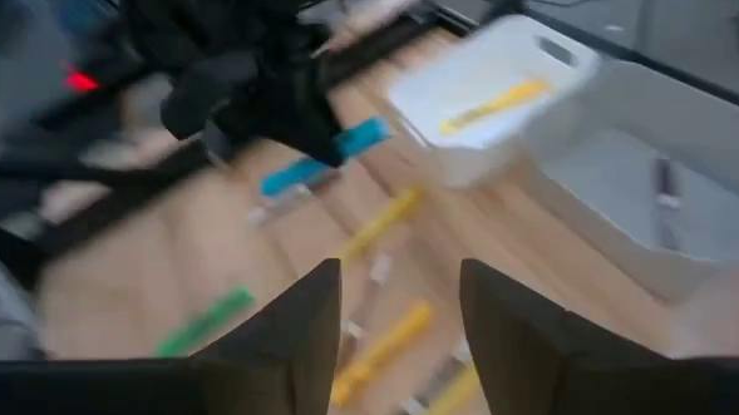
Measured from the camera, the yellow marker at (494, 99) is fifty-two centimetres away.
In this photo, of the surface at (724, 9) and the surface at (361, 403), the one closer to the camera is the surface at (361, 403).
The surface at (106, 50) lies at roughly eighty centimetres from the camera.
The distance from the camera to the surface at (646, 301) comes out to thirty-four centimetres.
